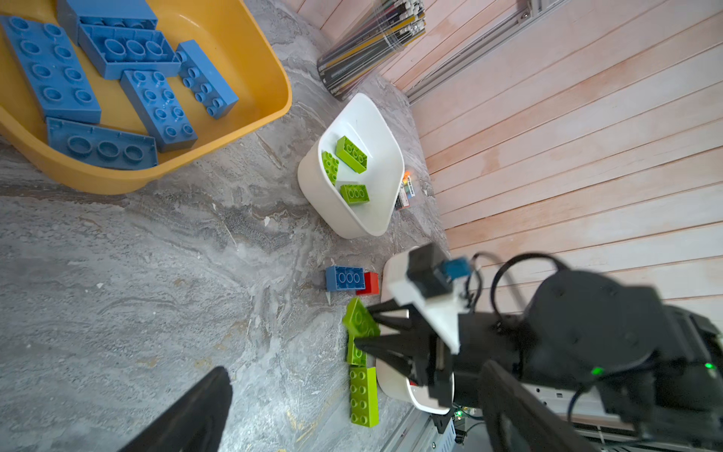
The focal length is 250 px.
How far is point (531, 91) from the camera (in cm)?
69.3
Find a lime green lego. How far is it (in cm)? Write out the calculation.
Location: (350, 153)
Edges: (337, 143), (366, 168)
Size in the image = sqrt((366 - 337)^2 + (168 - 143)^2) = 38 px
True size: about 7.4 cm
Distance = focal length * true size / size in the image = 250 * 7.4 / 38 = 48.7 cm
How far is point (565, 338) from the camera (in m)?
0.160
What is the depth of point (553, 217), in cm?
68.7
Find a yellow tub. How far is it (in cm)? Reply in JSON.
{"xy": [217, 22], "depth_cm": 30.1}
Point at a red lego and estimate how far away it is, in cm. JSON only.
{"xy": [370, 277], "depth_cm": 40.0}
